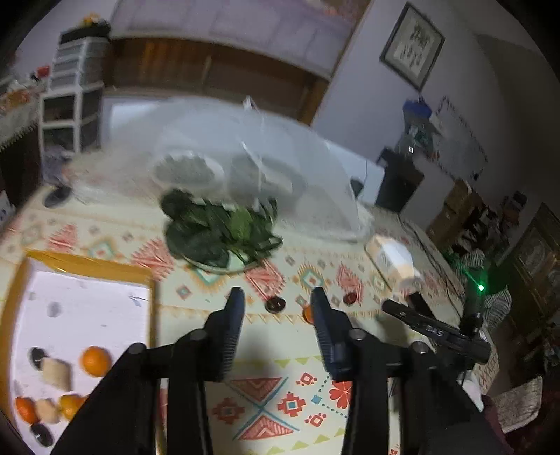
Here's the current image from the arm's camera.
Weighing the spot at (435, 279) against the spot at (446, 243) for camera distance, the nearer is the spot at (435, 279).
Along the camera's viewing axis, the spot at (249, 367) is 22.7 cm out.
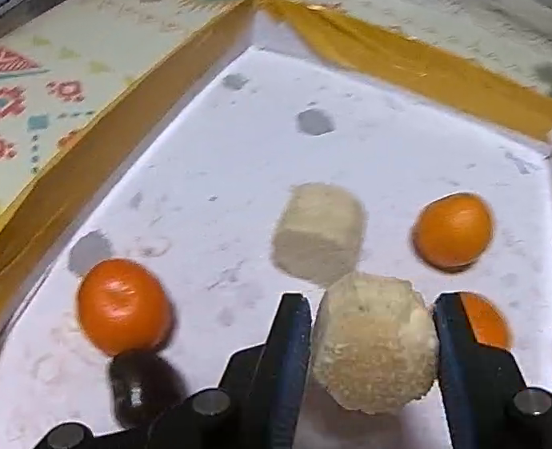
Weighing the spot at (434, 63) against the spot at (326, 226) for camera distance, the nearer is the spot at (326, 226).
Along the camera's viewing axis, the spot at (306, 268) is 20.0 cm out.
